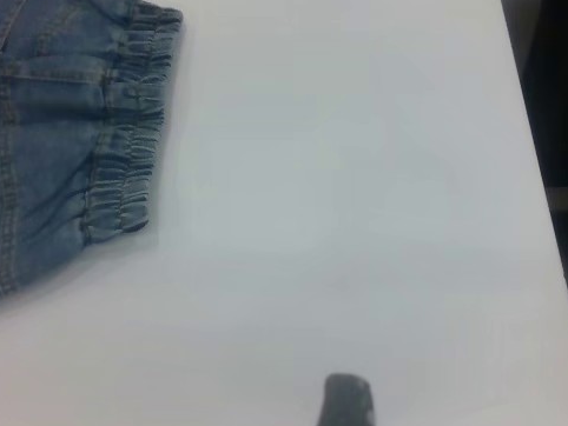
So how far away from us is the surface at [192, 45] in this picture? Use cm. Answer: 58 centimetres or so.
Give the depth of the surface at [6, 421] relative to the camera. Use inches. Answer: About 16 inches.
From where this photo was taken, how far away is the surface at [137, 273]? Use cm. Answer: The camera is 46 centimetres from the surface at [137, 273].
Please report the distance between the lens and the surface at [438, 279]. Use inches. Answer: Roughly 18 inches.
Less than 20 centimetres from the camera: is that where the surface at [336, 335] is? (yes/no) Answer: No.
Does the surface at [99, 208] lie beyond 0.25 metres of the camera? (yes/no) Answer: Yes.
